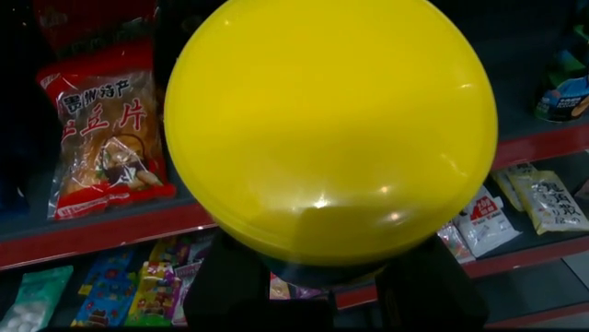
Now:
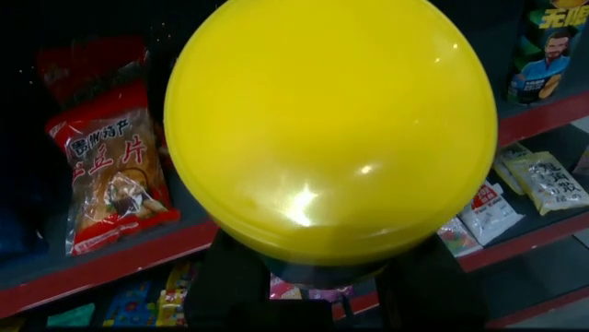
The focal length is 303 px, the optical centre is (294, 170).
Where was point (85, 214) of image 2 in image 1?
[72, 177]
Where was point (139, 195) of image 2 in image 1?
[133, 164]
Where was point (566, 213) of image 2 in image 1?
[562, 235]
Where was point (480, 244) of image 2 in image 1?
[474, 256]
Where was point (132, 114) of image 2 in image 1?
[135, 76]
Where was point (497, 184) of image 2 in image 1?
[498, 198]
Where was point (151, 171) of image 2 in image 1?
[149, 141]
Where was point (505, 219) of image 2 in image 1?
[502, 233]
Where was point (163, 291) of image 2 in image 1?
[146, 263]
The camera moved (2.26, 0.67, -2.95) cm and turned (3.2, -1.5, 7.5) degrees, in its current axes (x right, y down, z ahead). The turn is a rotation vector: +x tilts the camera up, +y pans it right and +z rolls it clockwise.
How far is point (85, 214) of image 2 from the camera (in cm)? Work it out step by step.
In image 1: (72, 177)
Lens distortion: small
Without the rotation = (72, 177) rotated by (-3.2, 1.5, -7.5) degrees = (87, 222)
Shift in y = 222 - 214 = 8 px, too small to triangulate
Depth by eye: about 45.7 cm
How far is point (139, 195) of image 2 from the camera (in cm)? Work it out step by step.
In image 1: (133, 164)
Lens distortion: small
Without the rotation = (133, 164) rotated by (-3.2, 1.5, -7.5) degrees = (144, 201)
Shift in y = 201 - 195 = 6 px, too small to triangulate
Depth by eye: about 44.4 cm
